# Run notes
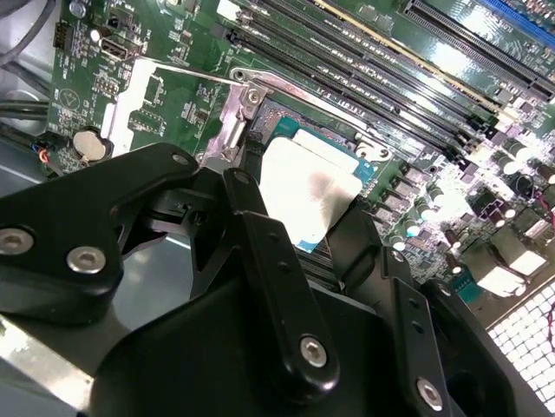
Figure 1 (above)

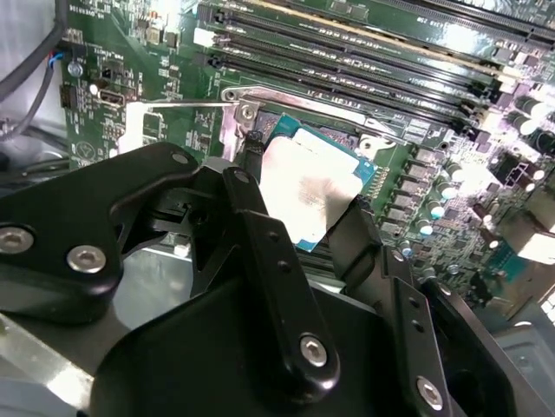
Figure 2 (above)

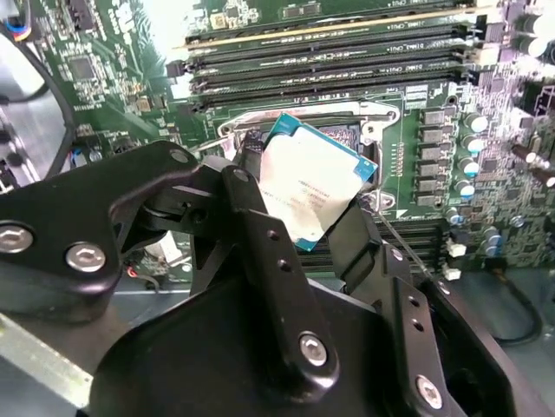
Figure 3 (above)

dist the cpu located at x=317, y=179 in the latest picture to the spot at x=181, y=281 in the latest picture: 173 millimeters
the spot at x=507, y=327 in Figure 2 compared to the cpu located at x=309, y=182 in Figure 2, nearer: The cpu located at x=309, y=182 in Figure 2
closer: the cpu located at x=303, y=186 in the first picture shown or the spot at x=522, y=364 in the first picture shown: The cpu located at x=303, y=186 in the first picture shown
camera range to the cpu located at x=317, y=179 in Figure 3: 142 millimeters
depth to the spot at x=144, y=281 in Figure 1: 206 millimeters
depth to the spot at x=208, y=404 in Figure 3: 52 millimeters
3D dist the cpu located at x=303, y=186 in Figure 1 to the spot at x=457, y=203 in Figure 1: 126 millimeters
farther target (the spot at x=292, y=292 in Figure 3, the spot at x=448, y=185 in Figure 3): The spot at x=448, y=185 in Figure 3
